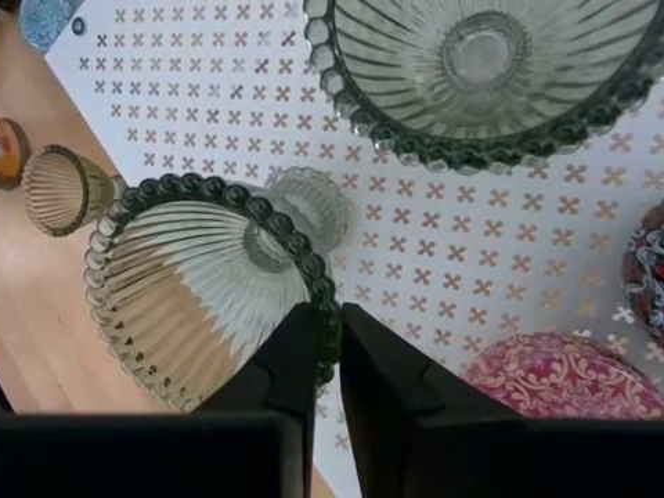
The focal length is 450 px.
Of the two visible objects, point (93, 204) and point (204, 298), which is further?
point (93, 204)

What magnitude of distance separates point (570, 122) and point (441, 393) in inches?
2.15

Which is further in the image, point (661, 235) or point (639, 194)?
point (639, 194)

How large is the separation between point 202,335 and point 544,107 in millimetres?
99

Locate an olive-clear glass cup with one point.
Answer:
[210, 299]

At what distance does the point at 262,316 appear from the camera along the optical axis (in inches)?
4.83

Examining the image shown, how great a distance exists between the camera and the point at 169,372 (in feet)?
0.38

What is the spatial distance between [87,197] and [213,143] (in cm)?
16.7

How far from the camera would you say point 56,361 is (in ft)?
1.50

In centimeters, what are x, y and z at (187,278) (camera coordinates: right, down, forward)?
(-4.0, 0.8, 12.0)

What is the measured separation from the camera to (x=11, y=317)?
1.548 feet

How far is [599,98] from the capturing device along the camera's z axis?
8.3 centimetres

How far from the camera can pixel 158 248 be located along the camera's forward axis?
0.12m

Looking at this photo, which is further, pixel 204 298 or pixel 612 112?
pixel 204 298

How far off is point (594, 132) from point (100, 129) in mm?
218

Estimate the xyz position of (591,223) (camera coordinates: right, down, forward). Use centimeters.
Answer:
(8.9, -0.9, 16.3)

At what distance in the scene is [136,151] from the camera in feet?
0.70

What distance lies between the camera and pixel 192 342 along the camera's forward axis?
11.9 centimetres
